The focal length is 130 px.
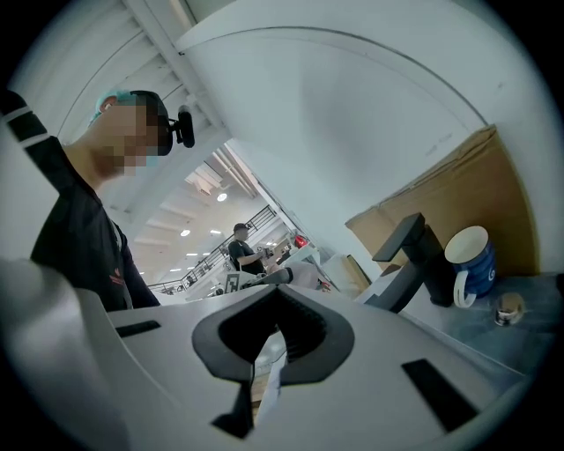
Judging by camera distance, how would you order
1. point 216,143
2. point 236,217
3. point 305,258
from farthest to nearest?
point 236,217 > point 216,143 > point 305,258

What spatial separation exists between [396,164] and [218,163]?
6030mm

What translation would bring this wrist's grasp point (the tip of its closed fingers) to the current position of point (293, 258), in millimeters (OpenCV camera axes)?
(147, 319, 1223)

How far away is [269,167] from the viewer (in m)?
1.281

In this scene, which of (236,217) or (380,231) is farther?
(236,217)

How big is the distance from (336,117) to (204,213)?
22.892 ft

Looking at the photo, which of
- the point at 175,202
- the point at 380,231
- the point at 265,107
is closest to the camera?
the point at 380,231

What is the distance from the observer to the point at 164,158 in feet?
4.493

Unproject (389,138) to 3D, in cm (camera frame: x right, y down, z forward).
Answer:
(21.9, -16.7, 19.4)

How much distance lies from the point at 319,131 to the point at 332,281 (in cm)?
116.6

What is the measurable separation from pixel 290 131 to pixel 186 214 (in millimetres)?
6846

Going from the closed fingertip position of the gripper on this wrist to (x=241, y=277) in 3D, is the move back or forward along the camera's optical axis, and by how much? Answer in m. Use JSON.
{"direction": "forward", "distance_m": 0.158}

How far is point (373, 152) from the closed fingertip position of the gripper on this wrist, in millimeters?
350

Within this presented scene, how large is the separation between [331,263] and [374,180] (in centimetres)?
96.8

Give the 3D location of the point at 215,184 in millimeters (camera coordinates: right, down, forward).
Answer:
(-2957, -1727, 5608)

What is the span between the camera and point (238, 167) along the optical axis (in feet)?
17.936

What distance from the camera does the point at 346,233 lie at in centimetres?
73.9

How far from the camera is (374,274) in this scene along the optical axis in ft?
2.341

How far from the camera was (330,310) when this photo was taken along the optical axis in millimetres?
65

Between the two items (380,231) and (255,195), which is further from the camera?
(255,195)

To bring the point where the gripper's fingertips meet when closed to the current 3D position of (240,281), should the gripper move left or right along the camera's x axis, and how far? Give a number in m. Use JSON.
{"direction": "left", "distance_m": 0.077}

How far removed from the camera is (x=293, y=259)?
1331mm

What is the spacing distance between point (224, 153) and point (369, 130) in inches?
222.62

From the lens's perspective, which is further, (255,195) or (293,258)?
(255,195)

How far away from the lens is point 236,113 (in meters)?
0.850

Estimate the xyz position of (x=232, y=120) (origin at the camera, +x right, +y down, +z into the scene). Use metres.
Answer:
(-0.465, -0.991, 1.063)

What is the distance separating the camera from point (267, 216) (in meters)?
6.725
